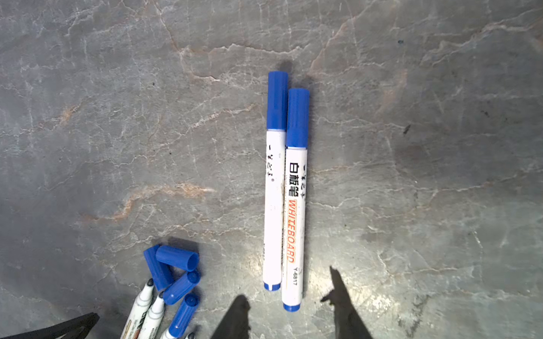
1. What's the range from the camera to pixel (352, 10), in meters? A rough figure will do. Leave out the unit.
0.15
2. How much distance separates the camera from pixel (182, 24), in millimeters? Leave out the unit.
198
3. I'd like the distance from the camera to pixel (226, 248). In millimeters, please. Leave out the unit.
204
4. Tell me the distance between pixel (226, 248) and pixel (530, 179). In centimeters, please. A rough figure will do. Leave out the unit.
19
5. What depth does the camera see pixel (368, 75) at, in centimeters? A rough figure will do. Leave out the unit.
15
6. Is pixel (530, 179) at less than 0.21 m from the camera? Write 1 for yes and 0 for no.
1
